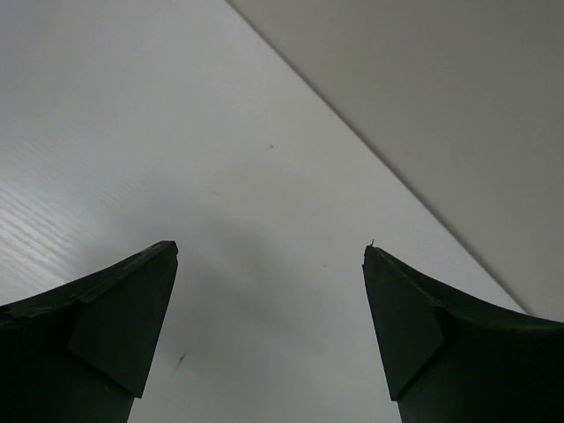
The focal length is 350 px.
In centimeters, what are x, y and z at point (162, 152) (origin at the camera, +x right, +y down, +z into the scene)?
(-9.5, -4.9, 27.5)

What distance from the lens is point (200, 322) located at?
0.899 feet

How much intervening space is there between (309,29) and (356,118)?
0.10 metres

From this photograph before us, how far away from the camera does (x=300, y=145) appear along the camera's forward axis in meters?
0.33

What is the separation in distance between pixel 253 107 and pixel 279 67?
0.171 ft

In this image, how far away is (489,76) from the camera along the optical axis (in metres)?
0.23

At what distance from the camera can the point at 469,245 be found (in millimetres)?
407

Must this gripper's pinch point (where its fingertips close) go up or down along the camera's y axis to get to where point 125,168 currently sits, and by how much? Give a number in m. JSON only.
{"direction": "up", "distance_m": 0.052}

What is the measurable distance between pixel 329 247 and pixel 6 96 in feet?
0.91

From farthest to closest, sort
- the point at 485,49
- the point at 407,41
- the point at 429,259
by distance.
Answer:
the point at 429,259 > the point at 407,41 > the point at 485,49

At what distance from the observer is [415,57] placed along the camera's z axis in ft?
0.83

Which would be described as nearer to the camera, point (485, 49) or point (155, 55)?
point (485, 49)

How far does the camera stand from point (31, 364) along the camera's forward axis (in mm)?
66

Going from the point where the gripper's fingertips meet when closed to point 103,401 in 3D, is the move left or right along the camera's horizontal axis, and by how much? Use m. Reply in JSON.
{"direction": "left", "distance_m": 0.042}

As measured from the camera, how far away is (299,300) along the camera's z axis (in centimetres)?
31.3

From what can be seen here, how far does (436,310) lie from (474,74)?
0.717 ft

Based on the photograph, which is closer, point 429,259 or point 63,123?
point 63,123

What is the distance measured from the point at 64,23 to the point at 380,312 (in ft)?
0.97

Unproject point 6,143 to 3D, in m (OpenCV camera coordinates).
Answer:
(-0.186, -0.048, 0.231)

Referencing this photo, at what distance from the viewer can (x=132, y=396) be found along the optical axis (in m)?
0.11

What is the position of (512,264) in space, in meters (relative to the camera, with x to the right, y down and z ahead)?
(0.261, 0.057, 0.388)

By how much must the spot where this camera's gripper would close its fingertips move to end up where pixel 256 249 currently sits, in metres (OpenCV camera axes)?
(-0.016, 0.014, 0.151)

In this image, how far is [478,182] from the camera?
317 millimetres

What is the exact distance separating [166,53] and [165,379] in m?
0.26

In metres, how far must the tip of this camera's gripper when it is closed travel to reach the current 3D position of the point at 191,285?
0.15

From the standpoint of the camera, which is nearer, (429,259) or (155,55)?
(155,55)

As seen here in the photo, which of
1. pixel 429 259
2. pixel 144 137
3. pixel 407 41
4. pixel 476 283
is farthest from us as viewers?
pixel 476 283
